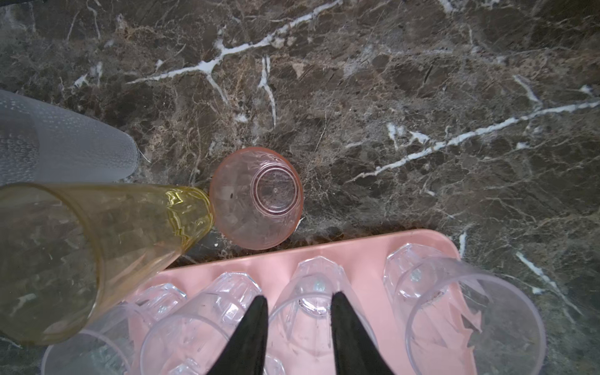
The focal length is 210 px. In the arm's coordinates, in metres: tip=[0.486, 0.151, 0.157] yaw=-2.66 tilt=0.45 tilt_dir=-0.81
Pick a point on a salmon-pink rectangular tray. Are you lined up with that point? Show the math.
Salmon-pink rectangular tray: at (359, 254)
Going straight down, the gripper lands at: (314, 228)
Error right in the picture ≈ 0.049 m
Error up in the picture ≈ -0.025 m
Picture right, in the arm's axes = (cos(yaw), sin(yaw)) = (cos(-2.66), sin(-2.66)) = (-0.886, -0.463)
Picture up, in the arm's axes = (-sin(yaw), cos(yaw)) = (0.463, -0.886)
Move = error right × picture right + error up × picture up = 0.049 × (-0.886, -0.463) + (-0.025) × (0.463, -0.886) = (-0.055, -0.001) m
New position = tip + move = (0.486, 0.151) + (-0.055, -0.001) = (0.431, 0.150) m
Distance to move = √((-0.055)² + (-0.001)²) = 0.055 m
Lined up (within 0.02 m)? 0.055 ≥ 0.02, so no
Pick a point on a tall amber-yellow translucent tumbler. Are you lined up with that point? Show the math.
Tall amber-yellow translucent tumbler: at (88, 238)
Going straight down, the gripper lands at: (314, 228)
Error right in the picture ≈ -0.107 m
Error up in the picture ≈ 0.024 m (measured in the arm's xy plane; from this camera angle, the point appears below the landing spot)
Picture right, in the arm's axes = (cos(yaw), sin(yaw)) = (cos(-2.66), sin(-2.66)) = (-0.886, -0.463)
Picture up, in the arm's axes = (-sin(yaw), cos(yaw)) = (0.463, -0.886)
Move = error right × picture right + error up × picture up = -0.107 × (-0.886, -0.463) + 0.024 × (0.463, -0.886) = (0.106, 0.028) m
New position = tip + move = (0.486, 0.151) + (0.106, 0.028) = (0.592, 0.179) m
Distance to move = √(0.106² + 0.028²) = 0.110 m
Lined up (within 0.02 m)? 0.110 ≥ 0.02, so no
